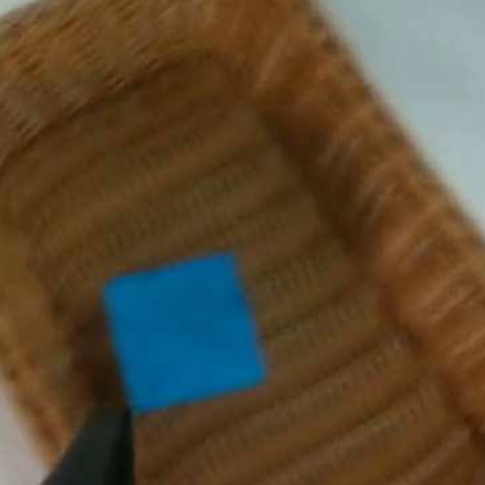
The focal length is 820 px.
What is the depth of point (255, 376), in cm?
30.1
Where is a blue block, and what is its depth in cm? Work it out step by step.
Pixel: (185, 341)
Opposite edges: (115, 348), (251, 316)
Apparent span = sqrt((251 - 115)**2 + (348 - 316)**2) = 140 px
True span ~ 5.2 cm
Distance from the camera = focal length * true span / apparent span = 820 * 5.2 / 140 = 30.5 cm
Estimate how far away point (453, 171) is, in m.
0.390
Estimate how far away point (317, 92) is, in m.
0.365
